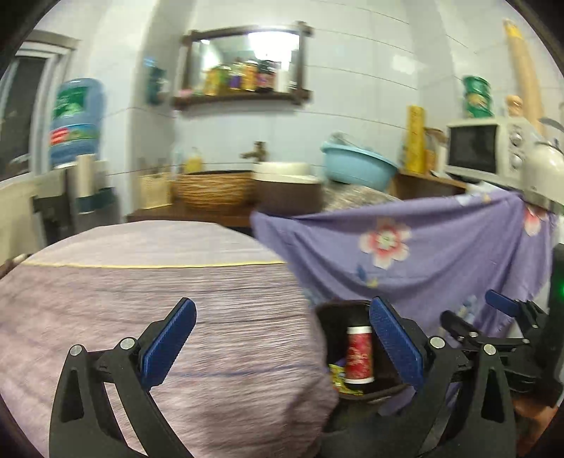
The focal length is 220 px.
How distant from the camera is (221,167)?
1.133 meters

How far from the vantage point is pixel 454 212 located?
45.2 centimetres

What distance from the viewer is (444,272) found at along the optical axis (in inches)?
18.99

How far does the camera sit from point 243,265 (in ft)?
1.383

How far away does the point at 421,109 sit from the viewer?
0.783 metres

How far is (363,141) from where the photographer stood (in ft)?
3.499

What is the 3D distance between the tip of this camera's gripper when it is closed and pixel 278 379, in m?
0.125

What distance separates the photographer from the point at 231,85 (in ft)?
2.942

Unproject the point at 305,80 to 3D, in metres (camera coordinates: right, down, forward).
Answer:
(0.122, -0.852, 0.958)

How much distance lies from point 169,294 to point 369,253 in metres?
0.552

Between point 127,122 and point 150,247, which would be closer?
point 150,247

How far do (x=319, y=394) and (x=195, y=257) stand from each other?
351mm

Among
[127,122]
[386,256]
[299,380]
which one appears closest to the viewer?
[299,380]

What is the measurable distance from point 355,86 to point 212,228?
1.080 m

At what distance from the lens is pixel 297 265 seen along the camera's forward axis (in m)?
0.738

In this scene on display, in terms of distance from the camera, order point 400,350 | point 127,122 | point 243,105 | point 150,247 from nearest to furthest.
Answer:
point 400,350 → point 150,247 → point 127,122 → point 243,105

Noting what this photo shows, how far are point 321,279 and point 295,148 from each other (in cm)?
73.4

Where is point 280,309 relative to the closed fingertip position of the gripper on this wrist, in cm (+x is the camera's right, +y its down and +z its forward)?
(-0.3, 7.1, 17.1)

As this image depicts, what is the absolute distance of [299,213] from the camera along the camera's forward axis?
2.392 feet

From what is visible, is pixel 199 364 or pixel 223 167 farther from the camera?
pixel 223 167

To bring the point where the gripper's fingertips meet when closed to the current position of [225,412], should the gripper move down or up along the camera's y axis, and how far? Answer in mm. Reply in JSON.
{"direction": "down", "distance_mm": 124}

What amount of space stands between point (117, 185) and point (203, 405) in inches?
39.83

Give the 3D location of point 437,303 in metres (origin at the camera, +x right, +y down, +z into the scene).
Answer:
(0.459, 0.199, 0.499)

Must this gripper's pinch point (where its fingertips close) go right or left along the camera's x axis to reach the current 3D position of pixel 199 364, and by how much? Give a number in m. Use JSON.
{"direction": "left", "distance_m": 0.090}

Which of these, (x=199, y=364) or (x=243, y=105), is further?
(x=243, y=105)

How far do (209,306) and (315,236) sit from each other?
1.540ft

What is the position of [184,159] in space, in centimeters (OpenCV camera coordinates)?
(-56.3, -43.9, 109.4)
